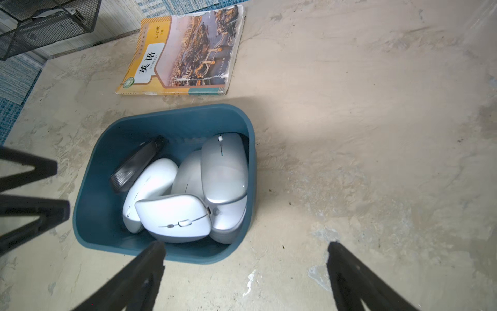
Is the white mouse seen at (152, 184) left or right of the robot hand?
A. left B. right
A. left
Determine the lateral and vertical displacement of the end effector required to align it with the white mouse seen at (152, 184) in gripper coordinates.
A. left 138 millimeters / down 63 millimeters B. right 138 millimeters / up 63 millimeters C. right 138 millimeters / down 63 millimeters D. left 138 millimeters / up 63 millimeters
A. left 138 millimeters / down 63 millimeters
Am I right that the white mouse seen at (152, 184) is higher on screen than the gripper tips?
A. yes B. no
A. yes
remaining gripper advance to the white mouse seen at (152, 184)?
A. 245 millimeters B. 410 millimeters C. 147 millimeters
C. 147 millimeters
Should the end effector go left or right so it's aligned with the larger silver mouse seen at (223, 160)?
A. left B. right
A. left
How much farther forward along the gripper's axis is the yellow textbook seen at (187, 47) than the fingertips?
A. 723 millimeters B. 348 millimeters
B. 348 millimeters
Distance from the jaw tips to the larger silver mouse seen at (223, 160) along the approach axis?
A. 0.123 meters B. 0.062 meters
A. 0.123 meters
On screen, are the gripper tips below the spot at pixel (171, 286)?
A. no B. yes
A. no
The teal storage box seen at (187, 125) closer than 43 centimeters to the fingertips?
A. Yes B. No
A. Yes
